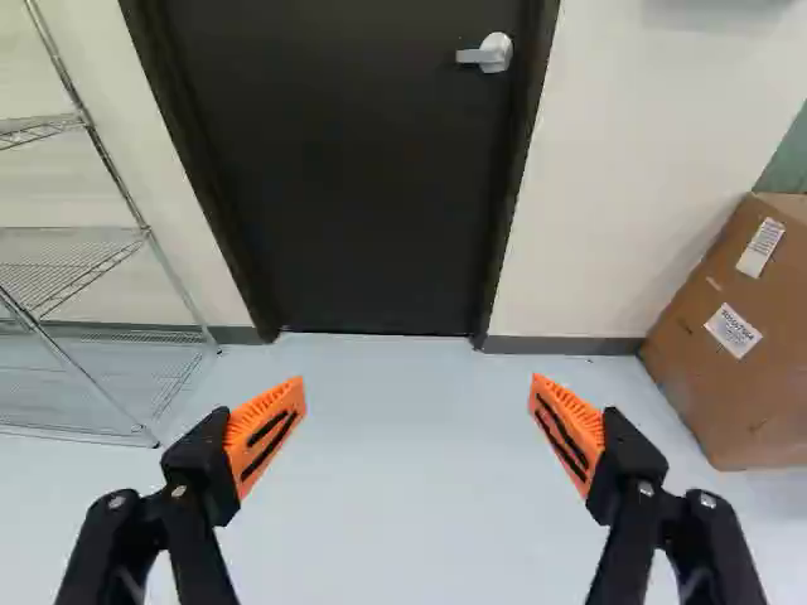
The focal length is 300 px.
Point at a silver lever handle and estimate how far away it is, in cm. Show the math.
Pixel: (491, 53)
Edges: (455, 52), (512, 52)
Apparent span = 512 - 455 = 57 px
Physical span: about 14.4 cm
Depth = focal length * physical span / apparent span = 300 * 14.4 / 57 = 75.8 cm
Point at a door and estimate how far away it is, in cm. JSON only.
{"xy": [347, 165], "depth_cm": 97.3}
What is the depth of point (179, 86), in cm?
80.9
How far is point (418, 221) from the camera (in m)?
1.07
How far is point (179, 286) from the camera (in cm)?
121.3
